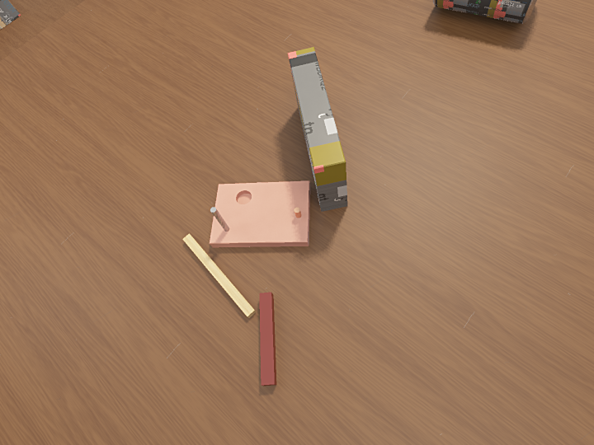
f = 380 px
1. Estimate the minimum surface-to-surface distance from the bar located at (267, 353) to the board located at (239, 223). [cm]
~5 centimeters
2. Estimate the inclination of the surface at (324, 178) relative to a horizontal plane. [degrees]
~90 deg
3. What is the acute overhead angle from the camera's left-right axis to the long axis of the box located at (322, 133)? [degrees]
~81 deg
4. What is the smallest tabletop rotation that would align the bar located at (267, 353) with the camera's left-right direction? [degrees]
~86 deg
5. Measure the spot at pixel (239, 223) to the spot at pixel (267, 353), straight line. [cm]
~13 centimeters
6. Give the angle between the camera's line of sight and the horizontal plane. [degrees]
~62 deg
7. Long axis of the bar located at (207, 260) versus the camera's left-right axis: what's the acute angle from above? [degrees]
~48 deg
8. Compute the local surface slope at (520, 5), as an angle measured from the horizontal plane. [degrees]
~89 deg
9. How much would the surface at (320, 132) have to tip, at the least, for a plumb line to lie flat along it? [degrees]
~90 deg
